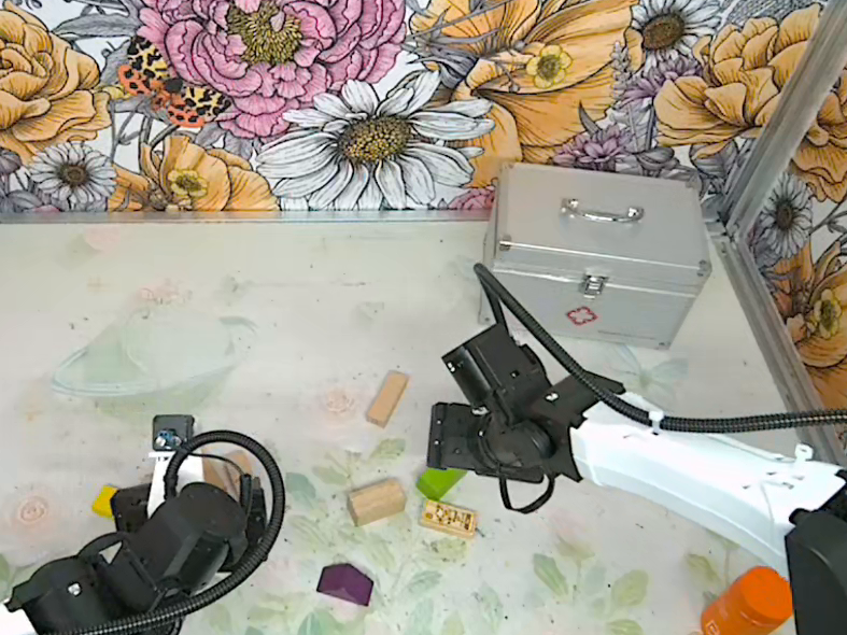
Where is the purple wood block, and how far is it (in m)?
(348, 582), 0.877 m
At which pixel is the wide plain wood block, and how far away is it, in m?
(371, 498), 0.920 m
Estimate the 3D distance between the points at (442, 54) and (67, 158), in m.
0.56
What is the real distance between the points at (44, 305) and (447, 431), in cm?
61.3
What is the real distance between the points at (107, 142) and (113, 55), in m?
0.15
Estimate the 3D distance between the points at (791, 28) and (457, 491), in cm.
72.6
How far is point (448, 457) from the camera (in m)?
0.81
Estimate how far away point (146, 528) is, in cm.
59.5
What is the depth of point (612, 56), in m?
1.07
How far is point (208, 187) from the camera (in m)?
1.24
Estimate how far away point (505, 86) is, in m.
1.10
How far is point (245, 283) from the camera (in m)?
1.16
